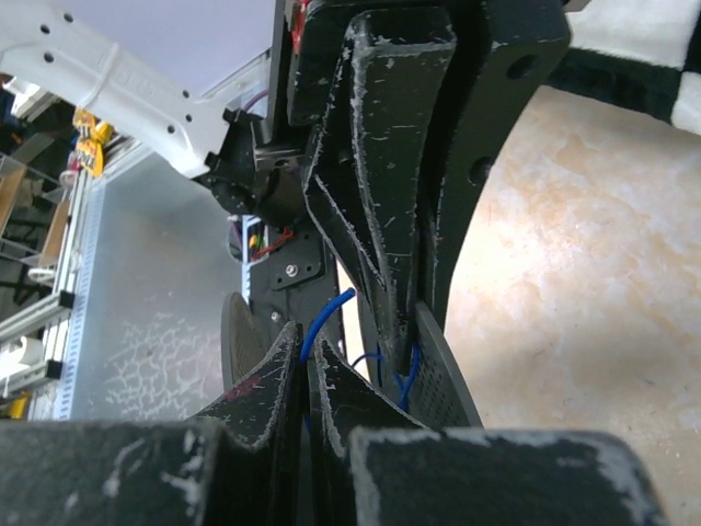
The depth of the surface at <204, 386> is 54.1 centimetres.
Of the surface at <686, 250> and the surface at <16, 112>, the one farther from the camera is the surface at <16, 112>.
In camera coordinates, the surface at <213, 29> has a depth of 68.0 centimetres.
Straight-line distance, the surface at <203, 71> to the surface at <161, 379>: 47.8 centimetres.
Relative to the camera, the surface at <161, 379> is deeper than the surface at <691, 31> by 30.3 centimetres.
